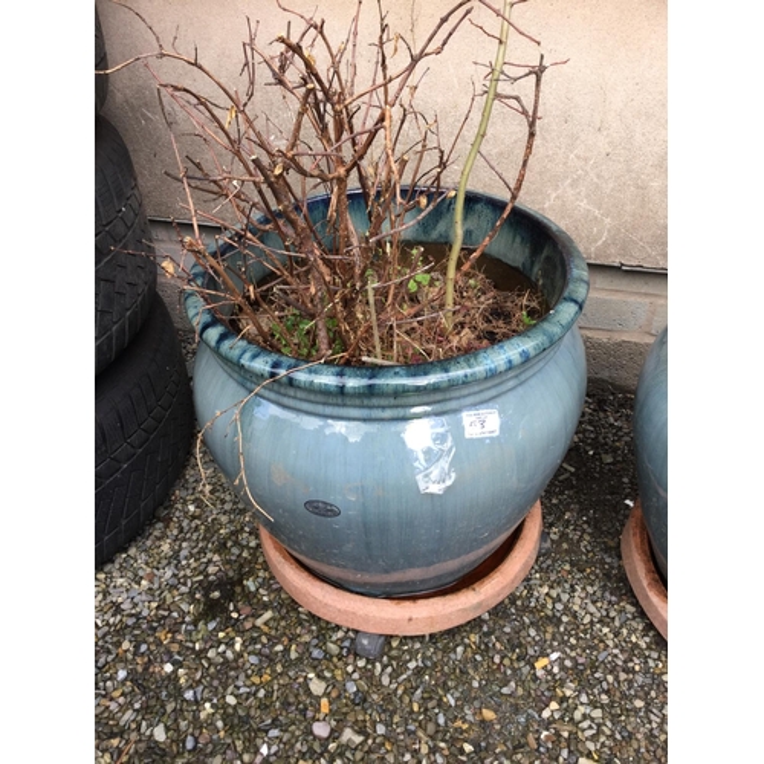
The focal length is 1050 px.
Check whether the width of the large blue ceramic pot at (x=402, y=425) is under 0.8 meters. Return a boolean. True
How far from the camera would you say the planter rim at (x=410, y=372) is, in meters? Approximately 1.099 meters.
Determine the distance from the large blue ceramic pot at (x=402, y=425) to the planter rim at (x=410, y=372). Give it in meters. Approximately 0.067 meters.
